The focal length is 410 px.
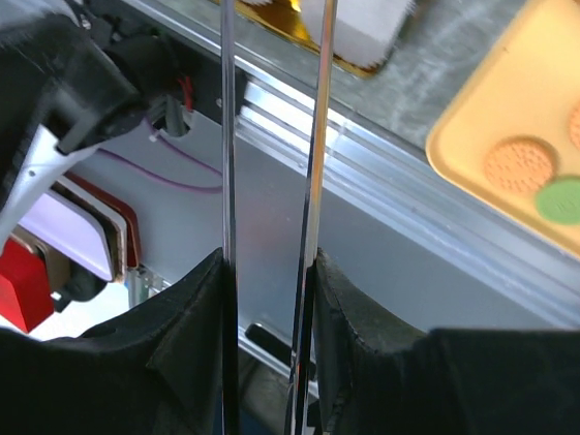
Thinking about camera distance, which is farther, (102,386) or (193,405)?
(193,405)

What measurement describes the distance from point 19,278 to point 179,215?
0.446m

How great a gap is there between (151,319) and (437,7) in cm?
29.2

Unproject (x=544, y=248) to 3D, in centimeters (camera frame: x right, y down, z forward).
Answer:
(22.8, 2.8, 36.6)

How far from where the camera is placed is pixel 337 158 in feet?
1.329

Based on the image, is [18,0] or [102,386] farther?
[18,0]

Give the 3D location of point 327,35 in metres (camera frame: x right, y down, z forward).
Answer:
(0.012, -0.060, 0.132)

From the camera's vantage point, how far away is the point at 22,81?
12.3cm

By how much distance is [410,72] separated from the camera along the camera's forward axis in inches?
12.55

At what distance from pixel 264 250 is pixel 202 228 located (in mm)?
105

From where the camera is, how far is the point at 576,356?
3.3 cm

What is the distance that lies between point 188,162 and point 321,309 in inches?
17.72

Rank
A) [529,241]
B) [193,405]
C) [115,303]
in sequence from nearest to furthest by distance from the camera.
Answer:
[193,405]
[529,241]
[115,303]

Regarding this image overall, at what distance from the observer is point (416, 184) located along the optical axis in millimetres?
383

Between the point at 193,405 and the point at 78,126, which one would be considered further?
the point at 78,126

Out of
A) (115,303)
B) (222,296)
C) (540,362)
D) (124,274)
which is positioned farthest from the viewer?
(115,303)

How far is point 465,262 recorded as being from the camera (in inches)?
16.33

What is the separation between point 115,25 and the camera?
410 millimetres

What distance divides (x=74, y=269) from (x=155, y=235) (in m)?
0.383

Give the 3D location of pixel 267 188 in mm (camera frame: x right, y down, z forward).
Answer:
(-27, -34, 475)

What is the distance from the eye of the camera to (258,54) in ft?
1.215

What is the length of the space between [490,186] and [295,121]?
0.613 ft

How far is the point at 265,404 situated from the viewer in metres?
1.082
